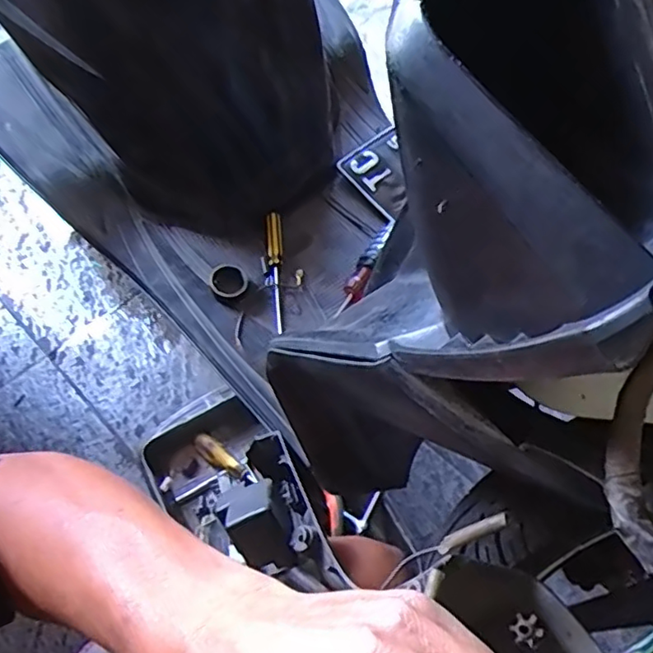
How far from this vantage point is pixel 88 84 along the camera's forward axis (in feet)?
1.78

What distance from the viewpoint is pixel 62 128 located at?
0.62 m

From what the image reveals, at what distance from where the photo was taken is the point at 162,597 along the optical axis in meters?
0.25

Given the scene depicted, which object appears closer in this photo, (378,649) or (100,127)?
(378,649)

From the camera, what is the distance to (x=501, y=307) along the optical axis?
0.665 feet

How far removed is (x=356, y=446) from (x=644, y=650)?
0.31 m

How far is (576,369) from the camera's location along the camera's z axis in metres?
0.18

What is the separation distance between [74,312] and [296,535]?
2.393 feet

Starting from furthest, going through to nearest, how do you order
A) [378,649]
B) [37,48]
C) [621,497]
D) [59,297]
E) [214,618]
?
[59,297], [37,48], [214,618], [621,497], [378,649]

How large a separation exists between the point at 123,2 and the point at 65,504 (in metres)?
0.47

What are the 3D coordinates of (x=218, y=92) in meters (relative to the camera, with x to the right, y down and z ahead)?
(-0.111, -0.242, 0.621)

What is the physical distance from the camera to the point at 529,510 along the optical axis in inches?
16.07

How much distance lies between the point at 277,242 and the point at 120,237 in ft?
0.54

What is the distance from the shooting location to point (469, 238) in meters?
0.20

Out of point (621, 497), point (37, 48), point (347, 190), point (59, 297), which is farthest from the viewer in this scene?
point (59, 297)

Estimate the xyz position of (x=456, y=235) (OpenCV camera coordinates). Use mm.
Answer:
(44, -31, 204)

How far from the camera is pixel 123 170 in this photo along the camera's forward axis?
2.065 feet

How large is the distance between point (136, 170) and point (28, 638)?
0.55 meters

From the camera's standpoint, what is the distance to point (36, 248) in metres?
1.04

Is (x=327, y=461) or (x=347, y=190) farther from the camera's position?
(x=347, y=190)

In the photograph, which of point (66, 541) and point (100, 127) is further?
point (100, 127)

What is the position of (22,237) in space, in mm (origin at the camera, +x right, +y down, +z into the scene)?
(-530, -155, 1055)

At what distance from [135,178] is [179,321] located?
0.526 feet
